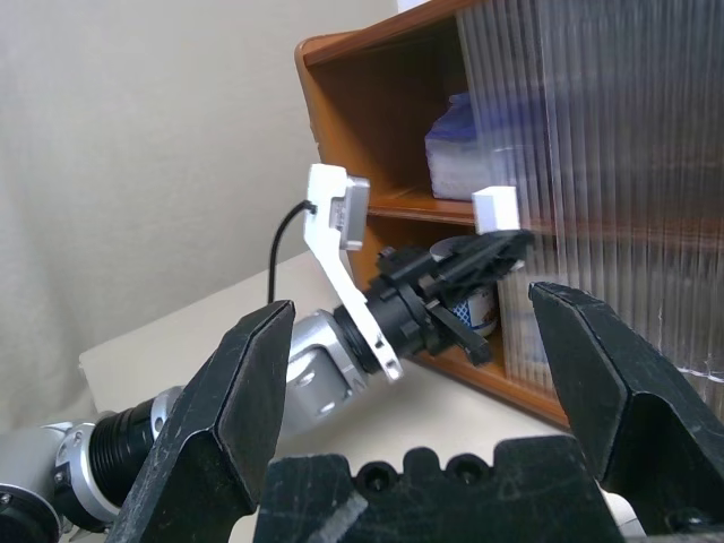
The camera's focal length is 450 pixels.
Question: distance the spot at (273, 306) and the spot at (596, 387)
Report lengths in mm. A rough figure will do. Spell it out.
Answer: Seventy millimetres

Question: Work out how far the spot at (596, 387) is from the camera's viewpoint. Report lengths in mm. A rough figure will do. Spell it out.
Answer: Seventy-five millimetres

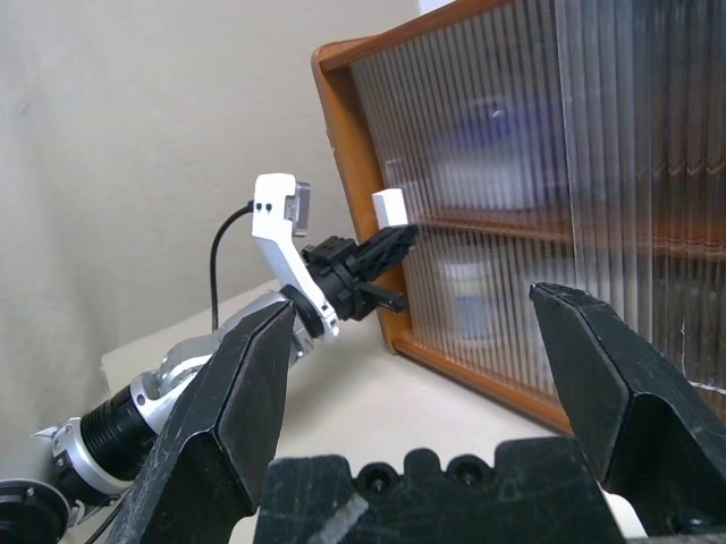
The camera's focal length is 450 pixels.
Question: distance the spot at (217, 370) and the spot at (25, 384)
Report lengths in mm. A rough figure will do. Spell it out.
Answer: Eight hundred fourteen millimetres

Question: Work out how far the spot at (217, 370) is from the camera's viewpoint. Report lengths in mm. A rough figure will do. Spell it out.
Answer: Seventy-eight millimetres

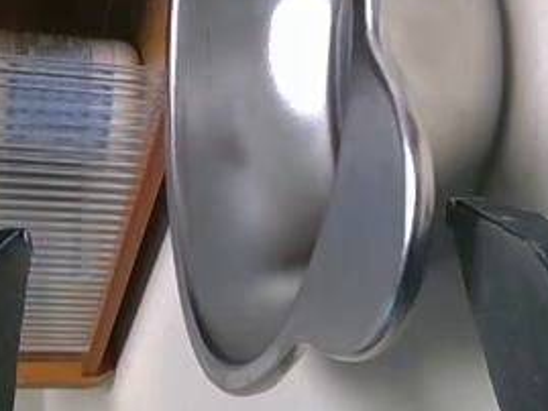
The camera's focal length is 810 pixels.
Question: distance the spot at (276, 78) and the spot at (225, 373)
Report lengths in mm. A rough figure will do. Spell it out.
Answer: Eighty-eight millimetres

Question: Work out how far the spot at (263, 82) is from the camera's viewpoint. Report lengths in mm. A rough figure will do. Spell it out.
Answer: Two hundred twenty-two millimetres

